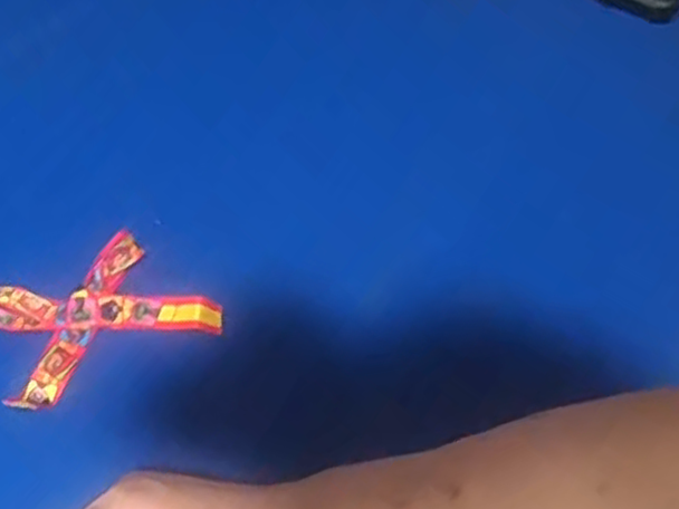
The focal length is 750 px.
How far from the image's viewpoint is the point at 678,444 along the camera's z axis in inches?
13.32

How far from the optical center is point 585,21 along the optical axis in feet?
2.277

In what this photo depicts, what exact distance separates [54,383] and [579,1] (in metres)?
0.553

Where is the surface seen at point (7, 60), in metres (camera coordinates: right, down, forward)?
(-0.350, -0.204, 0.781)

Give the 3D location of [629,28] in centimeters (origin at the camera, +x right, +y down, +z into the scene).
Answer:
(26.1, -20.4, 67.7)

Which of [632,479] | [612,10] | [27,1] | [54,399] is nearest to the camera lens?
[632,479]

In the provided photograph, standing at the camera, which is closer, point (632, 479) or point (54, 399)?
point (632, 479)

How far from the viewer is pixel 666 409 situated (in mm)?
362

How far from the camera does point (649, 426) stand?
1.151ft

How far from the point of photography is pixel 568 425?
35.4 centimetres

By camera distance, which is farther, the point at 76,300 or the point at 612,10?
the point at 612,10

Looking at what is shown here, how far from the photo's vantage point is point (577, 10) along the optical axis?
0.689 meters

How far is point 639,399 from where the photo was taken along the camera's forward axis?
0.374 meters

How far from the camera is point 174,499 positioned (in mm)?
305

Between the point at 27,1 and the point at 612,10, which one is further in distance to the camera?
the point at 27,1

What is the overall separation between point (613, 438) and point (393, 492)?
10.5 cm

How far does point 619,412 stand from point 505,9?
0.483m

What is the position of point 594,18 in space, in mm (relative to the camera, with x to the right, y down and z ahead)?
(233, -216, 686)

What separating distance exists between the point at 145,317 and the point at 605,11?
497mm

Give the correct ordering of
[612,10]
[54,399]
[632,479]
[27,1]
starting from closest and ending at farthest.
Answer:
[632,479] < [54,399] < [612,10] < [27,1]

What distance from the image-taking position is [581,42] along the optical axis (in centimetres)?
71.3
